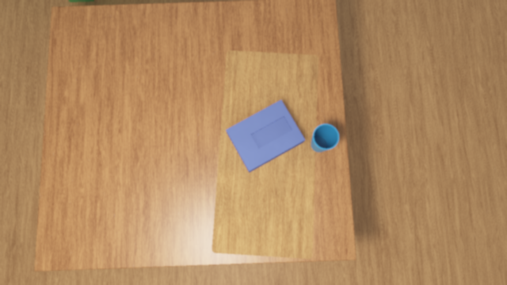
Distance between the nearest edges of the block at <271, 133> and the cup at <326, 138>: 1.7 centimeters
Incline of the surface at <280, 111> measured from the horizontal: 0 degrees
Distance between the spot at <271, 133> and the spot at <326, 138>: 15.8 centimeters
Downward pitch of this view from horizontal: 79 degrees
